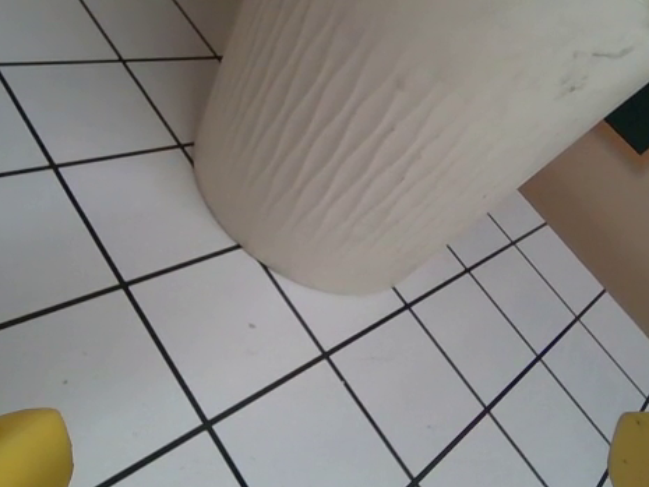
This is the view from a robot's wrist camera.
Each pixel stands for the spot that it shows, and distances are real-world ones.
Prompt: dist point [299, 92] to point [91, 462]?
Response: 8.7 inches

Prompt: What's the range from the camera to point [517, 35]?
Response: 9.5 inches

Prompt: Which one's further back, point [299, 92] or point [218, 271]?
Response: point [218, 271]

Prompt: Range to point [324, 384]?
Response: 14.5 inches

Prompt: How much farther into the scene does point [624, 261] lie than point [157, 341]?
Response: 13.3 inches

Prompt: Estimate the camera's range to point [91, 462].
Response: 10.8 inches

